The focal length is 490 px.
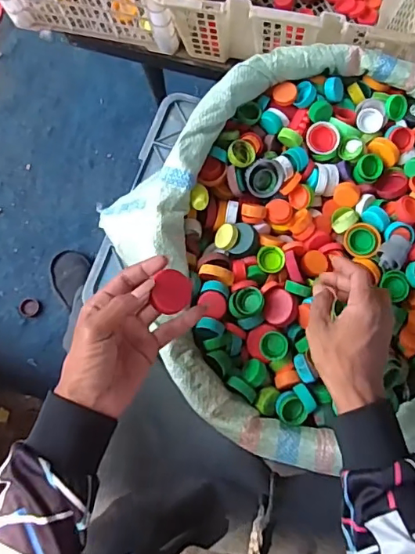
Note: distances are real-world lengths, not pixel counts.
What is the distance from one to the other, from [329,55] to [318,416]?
415 mm

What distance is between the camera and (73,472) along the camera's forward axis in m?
0.417

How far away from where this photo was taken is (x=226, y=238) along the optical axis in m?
0.571

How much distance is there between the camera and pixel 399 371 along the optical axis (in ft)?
1.754

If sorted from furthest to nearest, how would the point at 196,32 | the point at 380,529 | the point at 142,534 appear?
the point at 196,32
the point at 142,534
the point at 380,529

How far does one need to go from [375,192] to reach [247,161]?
6.42 inches

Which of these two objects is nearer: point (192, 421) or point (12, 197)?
point (192, 421)

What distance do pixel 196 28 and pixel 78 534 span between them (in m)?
0.590

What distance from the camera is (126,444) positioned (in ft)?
1.883

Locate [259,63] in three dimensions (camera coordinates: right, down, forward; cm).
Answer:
(6.3, -25.8, 56.1)

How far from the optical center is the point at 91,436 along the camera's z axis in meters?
0.435

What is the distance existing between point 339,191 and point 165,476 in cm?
37.2

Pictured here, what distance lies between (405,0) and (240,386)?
22.51 inches

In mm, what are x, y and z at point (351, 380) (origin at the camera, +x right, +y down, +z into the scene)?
(124, 85, 433)

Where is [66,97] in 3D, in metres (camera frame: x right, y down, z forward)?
(-0.374, -0.480, 1.273)

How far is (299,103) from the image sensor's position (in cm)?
58.9

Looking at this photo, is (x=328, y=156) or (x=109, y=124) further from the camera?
(x=109, y=124)

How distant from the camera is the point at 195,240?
57.9 centimetres

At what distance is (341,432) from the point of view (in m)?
0.448

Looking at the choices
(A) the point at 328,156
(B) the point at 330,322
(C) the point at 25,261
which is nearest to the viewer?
(B) the point at 330,322

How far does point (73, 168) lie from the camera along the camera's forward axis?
1.253 meters

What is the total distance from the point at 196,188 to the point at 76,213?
2.485ft

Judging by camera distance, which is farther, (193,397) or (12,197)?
(12,197)
